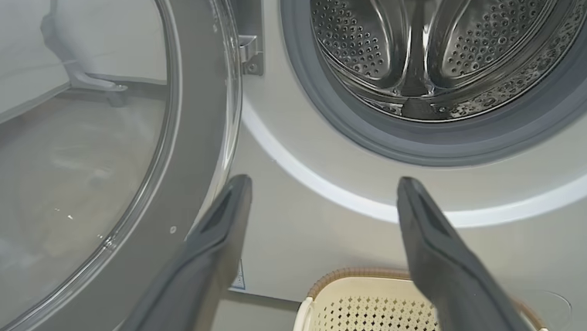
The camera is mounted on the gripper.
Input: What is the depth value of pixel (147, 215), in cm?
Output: About 30.5 centimetres.
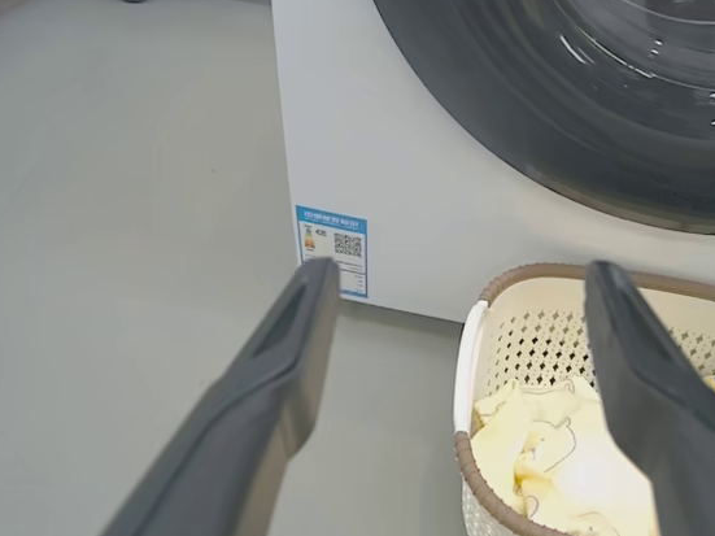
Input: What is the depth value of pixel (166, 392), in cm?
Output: About 60.3 centimetres.
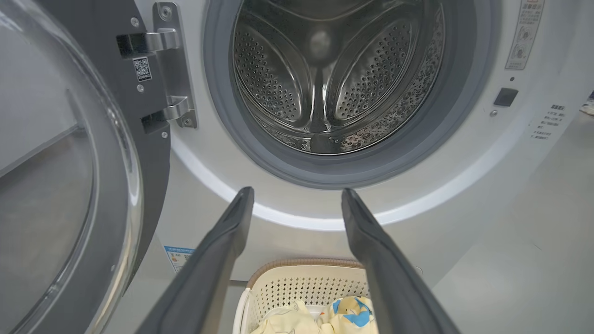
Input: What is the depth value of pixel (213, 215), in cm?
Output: About 37.0 centimetres.
